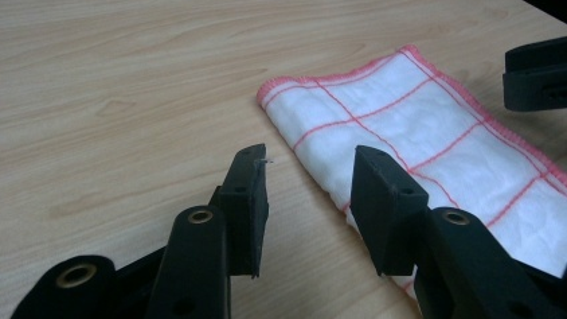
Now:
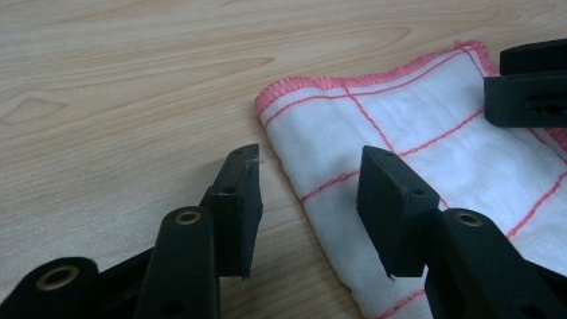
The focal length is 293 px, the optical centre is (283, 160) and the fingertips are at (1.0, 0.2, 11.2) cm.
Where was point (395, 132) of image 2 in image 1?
[353, 105]
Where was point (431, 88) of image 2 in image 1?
[379, 79]
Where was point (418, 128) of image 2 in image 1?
[368, 103]
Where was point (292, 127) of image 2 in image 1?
[283, 106]
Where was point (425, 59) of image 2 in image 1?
[374, 62]
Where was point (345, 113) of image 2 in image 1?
[318, 96]
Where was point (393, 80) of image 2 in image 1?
[351, 76]
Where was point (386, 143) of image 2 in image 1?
[347, 111]
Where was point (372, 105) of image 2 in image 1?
[336, 91]
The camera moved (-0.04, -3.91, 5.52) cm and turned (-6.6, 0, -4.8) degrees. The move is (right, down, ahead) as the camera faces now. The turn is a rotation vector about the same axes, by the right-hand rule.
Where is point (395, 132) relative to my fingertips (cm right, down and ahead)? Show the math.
Same point in image 1: (353, 105)
Lens distortion: small
Without the rotation = (353, 105) rotated by (6.6, 0, 4.8) degrees = (361, 75)
Parallax in y = 75 - 132 = -57 px
Pixels from centre = 75 - 160 = -85 px
Depth = (focal length * move down - pixels from centre * move ahead) / parallax = (293 * (-3.91) - (-85) * 5.52) / (-57) = (-1145.63 - (-469.2)) / (-57) = -676.43 / (-57) = 11.9 cm
Right of the camera = (x - centre x) * depth / focal length = (395 - 283) * 11.9 / 293 = 4.5 cm
Down from the camera = (y - centre y) * depth / focal length = (132 - 160) * 11.9 / 293 = -1.1 cm
Offset = (right, down, depth) - fingertips = (4.5, -1.1, 11.9) - (1.0, 0.2, 11.2) = (3.5, -1.3, 0.7) cm
Is that point where the fingertips would close? maybe
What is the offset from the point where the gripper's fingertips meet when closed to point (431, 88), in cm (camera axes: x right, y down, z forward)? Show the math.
Same point in image 1: (379, 79)
Lens distortion: small
Without the rotation = (379, 79) rotated by (6.6, 0, 4.8) degrees = (391, 50)
Parallax in x = 391 - 431 = -40 px
Pixels from centre = 391 - 283 = 108 px
Depth = (focal length * move right - pixels from centre * move ahead) / parallax = (293 * (-0.04) - 108 * 5.52) / (-40) = (-11.72 - 596.16) / (-40) = -607.88 / (-40) = 15.2 cm
Right of the camera = (x - centre x) * depth / focal length = (431 - 283) * 15.2 / 293 = 7.7 cm
Down from the camera = (y - centre y) * depth / focal length = (88 - 160) * 15.2 / 293 = -3.7 cm
Offset = (right, down, depth) - fingertips = (7.7, -3.7, 15.2) - (1.0, 0.2, 11.2) = (6.7, -3.9, 4.0) cm
Is that point where the fingertips would close? no
